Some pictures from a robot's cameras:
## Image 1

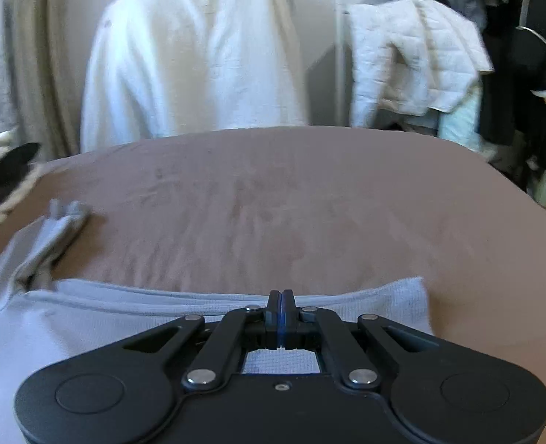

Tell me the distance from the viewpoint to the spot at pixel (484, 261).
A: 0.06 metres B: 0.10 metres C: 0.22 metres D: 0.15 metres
C: 0.22 metres
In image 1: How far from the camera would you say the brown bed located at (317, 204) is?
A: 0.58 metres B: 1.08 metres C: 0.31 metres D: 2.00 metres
C: 0.31 metres
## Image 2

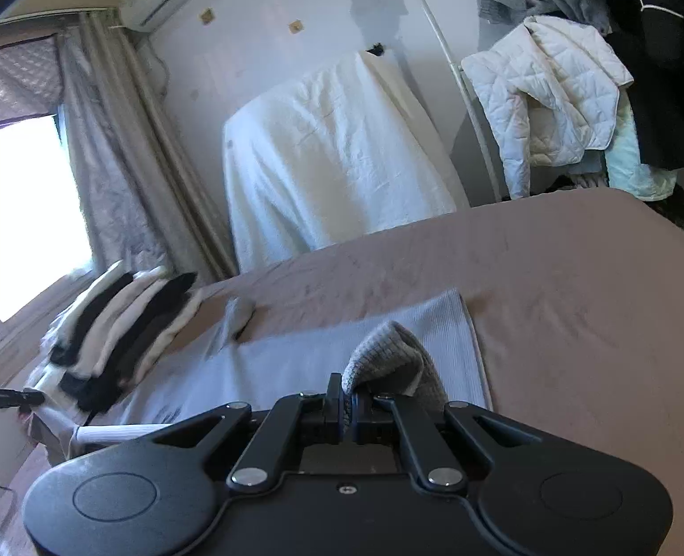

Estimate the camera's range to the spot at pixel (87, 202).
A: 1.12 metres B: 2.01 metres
A: 1.12 metres
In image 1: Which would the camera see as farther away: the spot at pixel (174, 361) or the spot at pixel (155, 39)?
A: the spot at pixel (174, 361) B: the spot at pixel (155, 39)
B: the spot at pixel (155, 39)
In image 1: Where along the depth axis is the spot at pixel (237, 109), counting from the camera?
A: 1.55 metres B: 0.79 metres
B: 0.79 metres
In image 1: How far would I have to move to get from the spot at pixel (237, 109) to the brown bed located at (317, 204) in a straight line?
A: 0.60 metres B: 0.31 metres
A: 0.60 metres
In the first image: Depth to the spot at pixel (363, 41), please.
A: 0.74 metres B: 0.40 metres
A: 0.74 metres
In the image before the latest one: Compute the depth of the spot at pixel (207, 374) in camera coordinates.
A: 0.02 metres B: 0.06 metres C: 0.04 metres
B: 0.06 metres
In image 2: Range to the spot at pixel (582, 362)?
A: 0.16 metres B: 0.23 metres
B: 0.23 metres
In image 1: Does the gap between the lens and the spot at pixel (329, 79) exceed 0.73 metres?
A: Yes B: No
A: Yes
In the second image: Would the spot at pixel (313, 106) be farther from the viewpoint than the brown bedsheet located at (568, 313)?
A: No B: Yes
B: Yes
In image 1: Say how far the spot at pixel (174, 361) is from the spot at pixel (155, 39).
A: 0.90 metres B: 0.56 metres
A: 0.90 metres
